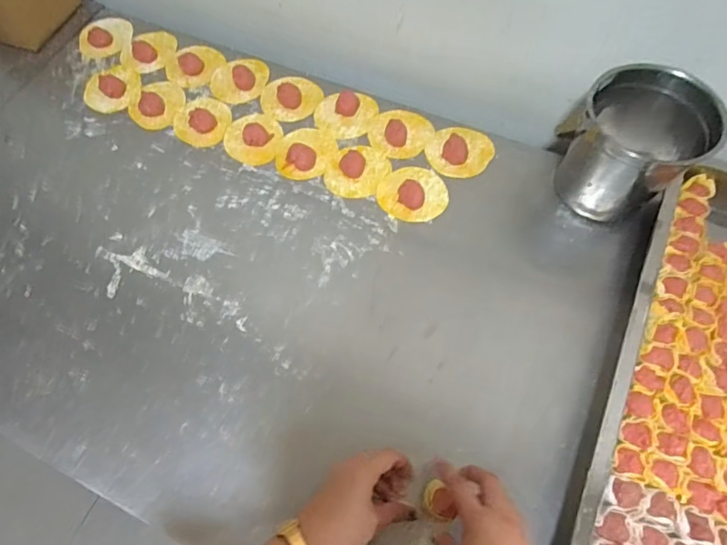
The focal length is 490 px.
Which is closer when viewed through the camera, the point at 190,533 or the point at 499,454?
the point at 190,533

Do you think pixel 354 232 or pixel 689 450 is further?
pixel 354 232

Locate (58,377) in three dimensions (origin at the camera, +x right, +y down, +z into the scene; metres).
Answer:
(-0.338, 0.117, 0.513)

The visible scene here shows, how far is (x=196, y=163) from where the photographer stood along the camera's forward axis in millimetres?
647

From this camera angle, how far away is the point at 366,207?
0.623 m

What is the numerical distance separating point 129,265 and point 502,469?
18.79 inches

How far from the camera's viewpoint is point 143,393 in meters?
0.514

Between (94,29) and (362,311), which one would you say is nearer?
(362,311)

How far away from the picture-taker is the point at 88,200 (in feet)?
1.984

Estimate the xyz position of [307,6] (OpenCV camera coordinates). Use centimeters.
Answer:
(-8.1, -37.7, 68.6)

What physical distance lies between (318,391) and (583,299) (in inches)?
12.79

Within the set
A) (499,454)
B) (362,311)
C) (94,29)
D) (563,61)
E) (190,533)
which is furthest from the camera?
(94,29)

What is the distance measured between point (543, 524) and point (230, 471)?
0.305 m

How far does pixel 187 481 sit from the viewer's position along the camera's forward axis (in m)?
0.476

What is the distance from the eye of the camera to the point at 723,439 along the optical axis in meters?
0.490

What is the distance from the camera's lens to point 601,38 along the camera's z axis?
595 millimetres

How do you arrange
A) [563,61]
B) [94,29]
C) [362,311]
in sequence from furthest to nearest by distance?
1. [94,29]
2. [563,61]
3. [362,311]

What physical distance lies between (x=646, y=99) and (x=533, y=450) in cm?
39.5

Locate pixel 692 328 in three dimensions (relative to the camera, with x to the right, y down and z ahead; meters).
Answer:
(0.338, 0.058, 0.534)

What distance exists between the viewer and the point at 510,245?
60.9 cm

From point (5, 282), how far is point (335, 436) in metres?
0.437

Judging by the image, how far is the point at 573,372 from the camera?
0.549 meters

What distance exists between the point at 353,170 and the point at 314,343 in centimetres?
23.5
